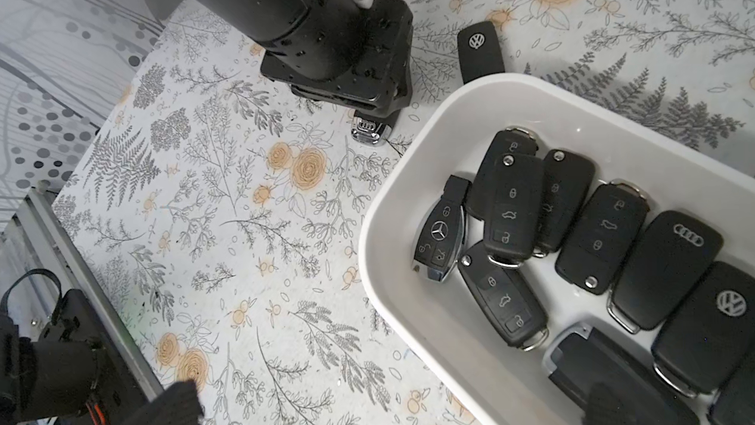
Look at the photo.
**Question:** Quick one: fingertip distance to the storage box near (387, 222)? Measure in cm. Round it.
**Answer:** From the fingertips, the distance to the storage box near (387, 222) comes to 18 centimeters.

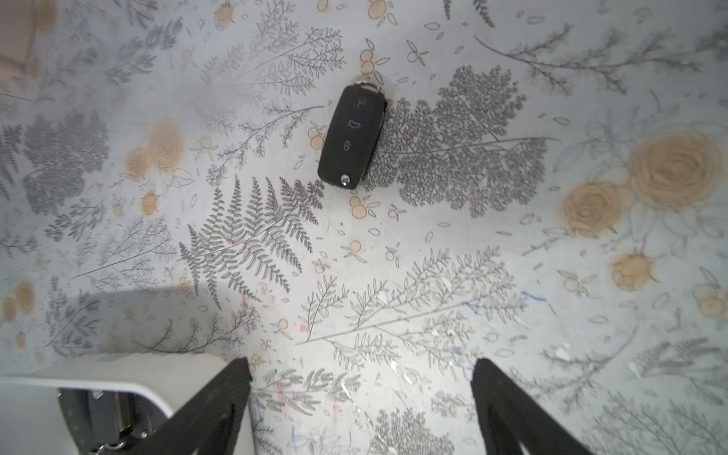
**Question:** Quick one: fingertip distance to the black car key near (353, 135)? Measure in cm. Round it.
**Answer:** From the fingertips, the distance to the black car key near (353, 135) comes to 13 centimeters.

